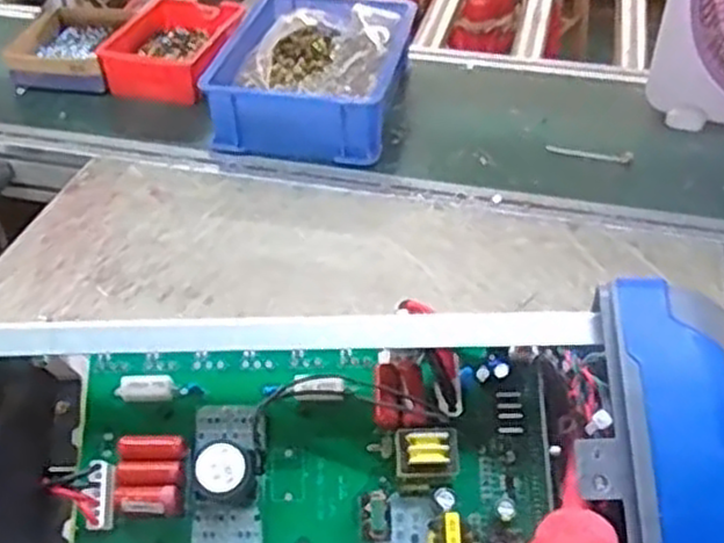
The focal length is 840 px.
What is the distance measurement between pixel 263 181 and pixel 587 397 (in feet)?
2.225

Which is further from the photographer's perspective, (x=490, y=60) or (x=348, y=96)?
(x=490, y=60)

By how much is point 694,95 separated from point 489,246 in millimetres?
390

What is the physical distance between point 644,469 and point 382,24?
2.832ft

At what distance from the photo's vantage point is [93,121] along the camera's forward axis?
1103mm

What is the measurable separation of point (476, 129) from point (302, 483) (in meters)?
0.767

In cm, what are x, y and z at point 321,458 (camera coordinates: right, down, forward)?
(-1.9, 8.7, 37.6)

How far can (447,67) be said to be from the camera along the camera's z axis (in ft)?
4.039

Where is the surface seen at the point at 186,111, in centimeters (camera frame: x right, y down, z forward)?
(-22.7, -20.2, 109.9)

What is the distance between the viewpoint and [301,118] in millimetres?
978

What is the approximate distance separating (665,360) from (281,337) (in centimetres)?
15.9

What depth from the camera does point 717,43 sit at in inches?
40.79

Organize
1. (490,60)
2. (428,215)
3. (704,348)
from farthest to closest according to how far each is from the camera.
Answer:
(490,60) > (428,215) > (704,348)

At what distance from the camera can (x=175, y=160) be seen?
40.18 inches

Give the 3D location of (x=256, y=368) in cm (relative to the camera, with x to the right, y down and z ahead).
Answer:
(-5.0, 4.7, 39.3)

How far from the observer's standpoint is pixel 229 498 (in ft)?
1.188

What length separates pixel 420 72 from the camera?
1.216 meters

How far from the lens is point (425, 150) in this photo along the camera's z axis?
40.57 inches

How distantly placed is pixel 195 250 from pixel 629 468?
2.013 feet

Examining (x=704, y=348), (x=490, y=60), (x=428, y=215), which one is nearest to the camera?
(x=704, y=348)

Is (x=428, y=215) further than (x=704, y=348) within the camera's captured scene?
Yes

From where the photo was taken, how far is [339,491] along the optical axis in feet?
1.213
